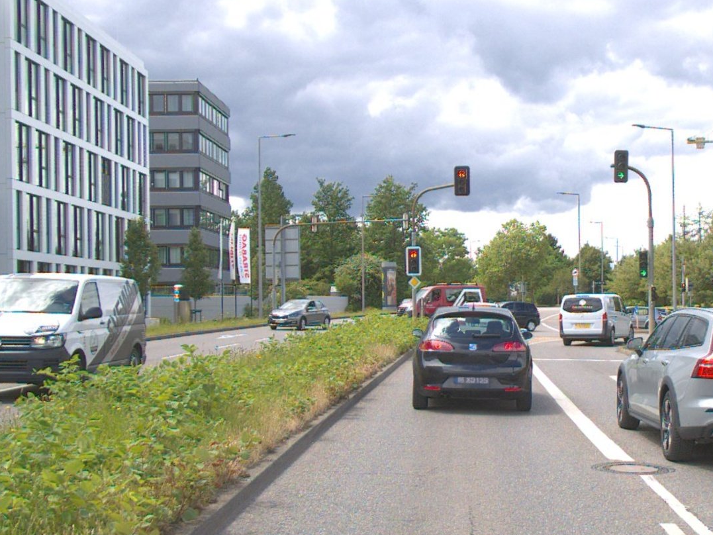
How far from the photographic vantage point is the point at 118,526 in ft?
18.5

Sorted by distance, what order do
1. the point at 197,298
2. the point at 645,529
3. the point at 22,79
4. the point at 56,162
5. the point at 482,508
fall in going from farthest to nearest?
1. the point at 197,298
2. the point at 56,162
3. the point at 22,79
4. the point at 482,508
5. the point at 645,529

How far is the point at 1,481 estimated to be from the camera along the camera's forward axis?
6.37 metres

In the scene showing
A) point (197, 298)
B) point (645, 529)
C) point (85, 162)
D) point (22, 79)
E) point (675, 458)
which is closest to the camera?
point (645, 529)

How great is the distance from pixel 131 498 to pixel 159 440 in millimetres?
1837

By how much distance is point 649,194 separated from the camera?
3373 cm

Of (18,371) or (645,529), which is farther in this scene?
(18,371)

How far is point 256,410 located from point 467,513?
12.7 ft

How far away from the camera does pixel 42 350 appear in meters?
17.5

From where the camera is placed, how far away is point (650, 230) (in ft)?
110

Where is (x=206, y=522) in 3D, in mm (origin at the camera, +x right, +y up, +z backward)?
(-947, -1546, -6913)

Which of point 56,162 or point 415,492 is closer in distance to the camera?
point 415,492

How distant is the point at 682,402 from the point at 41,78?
189 feet

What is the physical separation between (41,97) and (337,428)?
53.8 metres

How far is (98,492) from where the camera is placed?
615 cm

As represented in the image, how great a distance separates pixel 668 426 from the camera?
10.7 meters

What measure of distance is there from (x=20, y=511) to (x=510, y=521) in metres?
3.40

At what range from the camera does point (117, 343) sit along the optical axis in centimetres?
1931

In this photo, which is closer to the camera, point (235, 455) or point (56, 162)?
point (235, 455)

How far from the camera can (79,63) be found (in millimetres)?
68567

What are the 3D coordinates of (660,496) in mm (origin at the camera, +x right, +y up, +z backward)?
(2436, -1761, -8355)

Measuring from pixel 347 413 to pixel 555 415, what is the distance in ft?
9.37

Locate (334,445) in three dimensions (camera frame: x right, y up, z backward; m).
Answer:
(-0.23, -1.80, -11.34)
